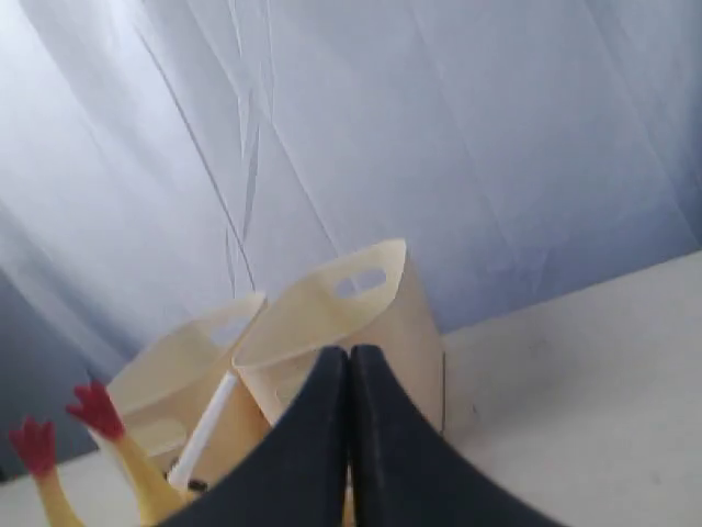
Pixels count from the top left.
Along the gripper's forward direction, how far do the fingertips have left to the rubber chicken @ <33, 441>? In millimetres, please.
192mm.
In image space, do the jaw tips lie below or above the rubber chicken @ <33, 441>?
Above.
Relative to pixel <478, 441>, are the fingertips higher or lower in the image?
Higher.
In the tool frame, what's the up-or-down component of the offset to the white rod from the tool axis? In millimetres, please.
Down: 261mm.
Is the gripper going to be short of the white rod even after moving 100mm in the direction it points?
Yes.
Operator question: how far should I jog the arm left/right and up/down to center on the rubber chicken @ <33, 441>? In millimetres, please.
Left: 206mm / down: 179mm.
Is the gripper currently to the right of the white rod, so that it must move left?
Yes.
